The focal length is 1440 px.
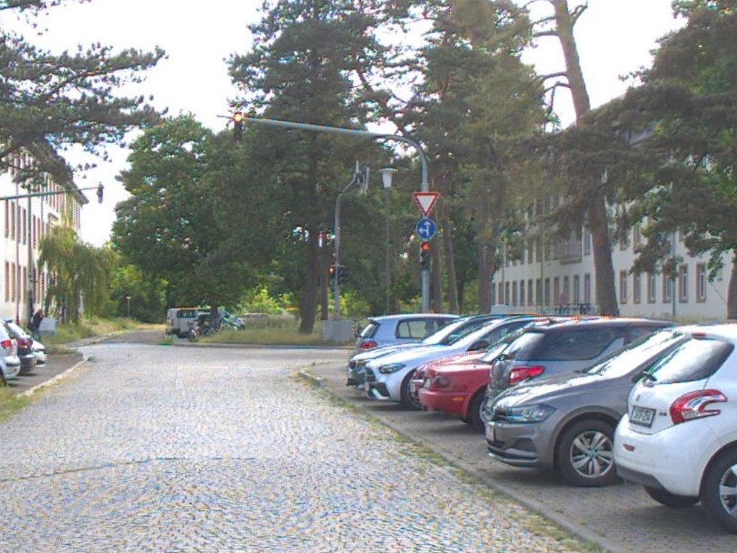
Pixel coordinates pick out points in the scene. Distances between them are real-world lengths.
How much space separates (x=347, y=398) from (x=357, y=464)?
11514 millimetres

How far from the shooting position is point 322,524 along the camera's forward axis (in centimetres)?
1051

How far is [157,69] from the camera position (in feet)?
162

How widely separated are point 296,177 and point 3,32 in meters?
26.4

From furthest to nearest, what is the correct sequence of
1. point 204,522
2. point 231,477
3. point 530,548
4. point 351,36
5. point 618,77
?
1. point 351,36
2. point 618,77
3. point 231,477
4. point 204,522
5. point 530,548

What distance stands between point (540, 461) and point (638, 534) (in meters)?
2.96

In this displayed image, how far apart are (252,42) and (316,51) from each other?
460 cm

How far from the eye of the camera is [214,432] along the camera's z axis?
1799 centimetres

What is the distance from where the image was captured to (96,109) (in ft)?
152

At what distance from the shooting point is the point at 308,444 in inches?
667

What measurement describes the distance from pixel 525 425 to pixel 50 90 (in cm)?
3699

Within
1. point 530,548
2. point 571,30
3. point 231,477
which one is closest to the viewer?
point 530,548

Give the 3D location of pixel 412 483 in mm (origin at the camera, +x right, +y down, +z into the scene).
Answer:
(400, 1814, 13214)

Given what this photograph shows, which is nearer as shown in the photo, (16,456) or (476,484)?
(476,484)

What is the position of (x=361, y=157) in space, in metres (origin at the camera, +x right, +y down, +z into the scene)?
(-0.36, -5.20, 66.33)

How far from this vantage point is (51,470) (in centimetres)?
1392

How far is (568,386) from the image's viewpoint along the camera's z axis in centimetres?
1380

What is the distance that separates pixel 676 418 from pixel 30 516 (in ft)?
16.1

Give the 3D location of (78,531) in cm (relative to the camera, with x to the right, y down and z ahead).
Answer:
(-204, 171, 994)

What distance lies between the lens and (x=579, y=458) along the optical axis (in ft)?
44.2

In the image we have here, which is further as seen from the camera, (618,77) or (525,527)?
(618,77)

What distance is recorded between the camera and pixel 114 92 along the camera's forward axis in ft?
158

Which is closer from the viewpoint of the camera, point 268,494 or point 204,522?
point 204,522
